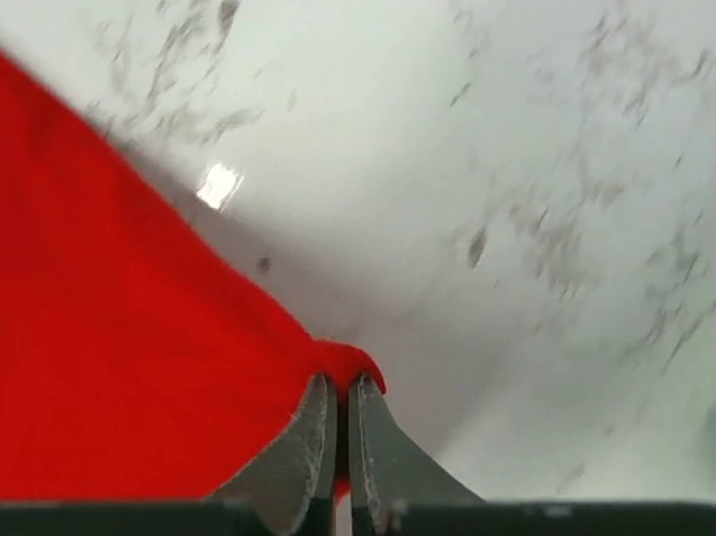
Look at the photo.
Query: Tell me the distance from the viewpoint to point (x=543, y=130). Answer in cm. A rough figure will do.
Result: 22 centimetres
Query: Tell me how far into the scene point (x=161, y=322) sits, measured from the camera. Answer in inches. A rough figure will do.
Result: 9 inches
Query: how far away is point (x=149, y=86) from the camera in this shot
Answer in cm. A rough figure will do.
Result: 24 centimetres
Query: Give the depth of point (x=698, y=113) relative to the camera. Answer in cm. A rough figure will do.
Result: 21 centimetres
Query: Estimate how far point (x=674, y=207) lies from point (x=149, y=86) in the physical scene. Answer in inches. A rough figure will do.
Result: 8 inches
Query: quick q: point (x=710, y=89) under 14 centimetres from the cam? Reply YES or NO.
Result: NO
